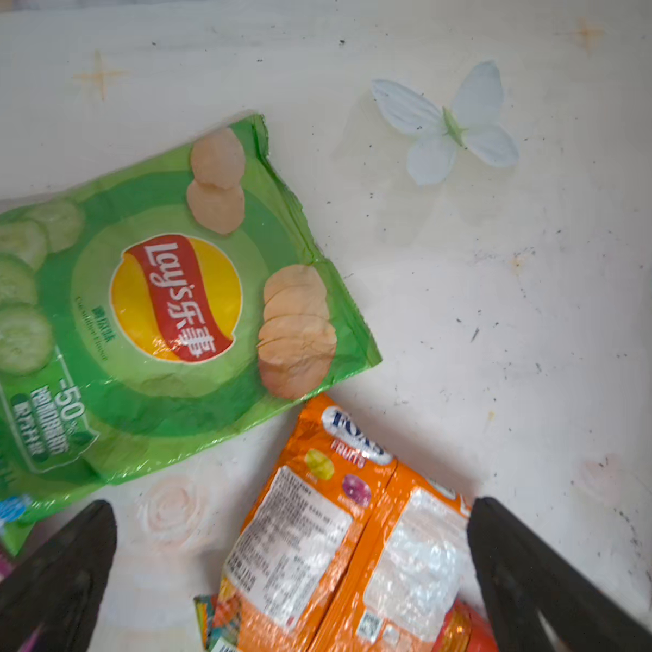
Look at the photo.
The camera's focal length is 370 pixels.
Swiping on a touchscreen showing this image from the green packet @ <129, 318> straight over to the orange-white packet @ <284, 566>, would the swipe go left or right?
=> Right.
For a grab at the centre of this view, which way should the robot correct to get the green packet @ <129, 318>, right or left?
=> Left.
